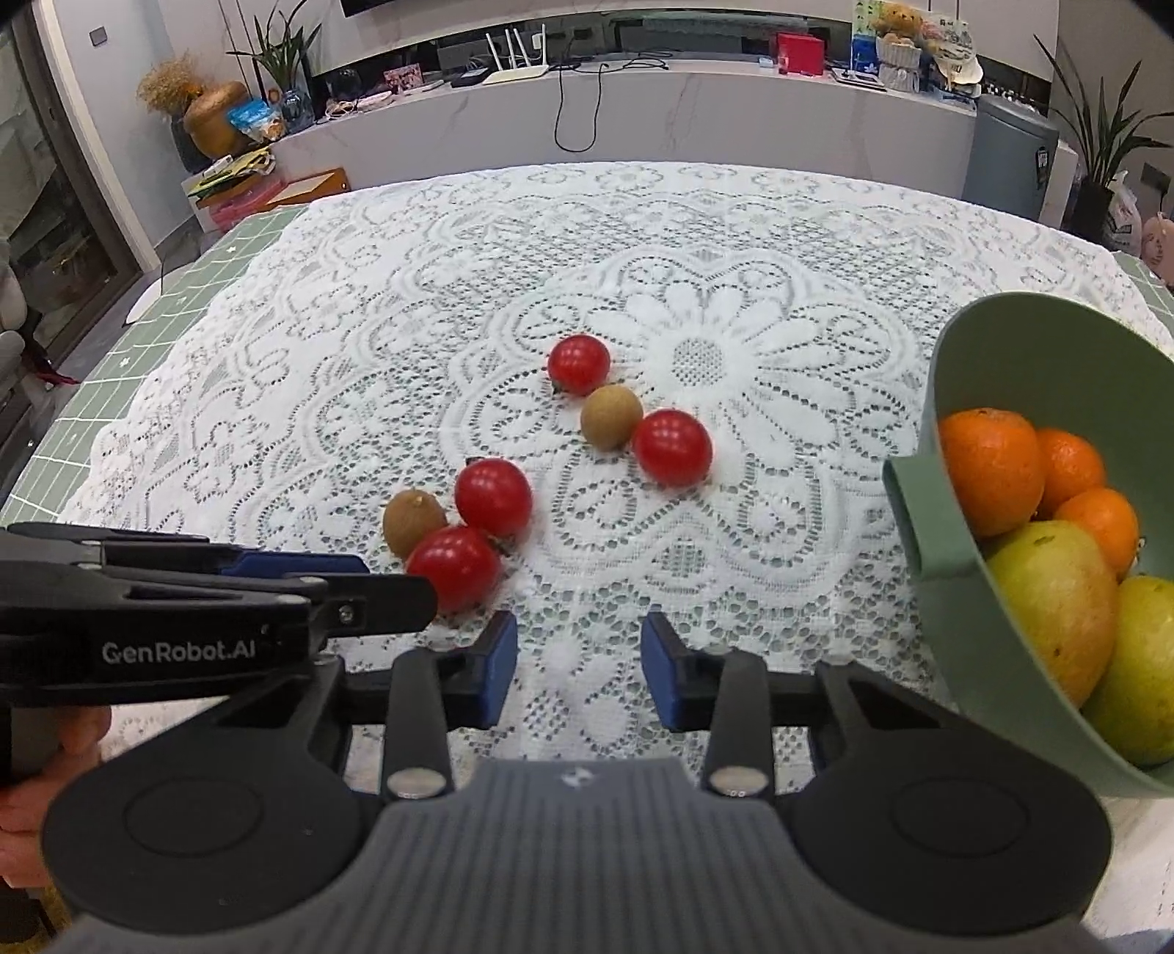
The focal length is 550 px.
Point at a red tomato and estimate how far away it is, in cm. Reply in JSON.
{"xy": [670, 442], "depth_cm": 20.9}
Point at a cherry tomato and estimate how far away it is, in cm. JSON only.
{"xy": [458, 561], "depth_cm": 18.8}
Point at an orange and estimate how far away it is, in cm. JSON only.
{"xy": [992, 455], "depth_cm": 12.6}
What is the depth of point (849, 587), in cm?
18.6
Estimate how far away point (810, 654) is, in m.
0.175
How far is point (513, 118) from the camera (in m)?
1.400
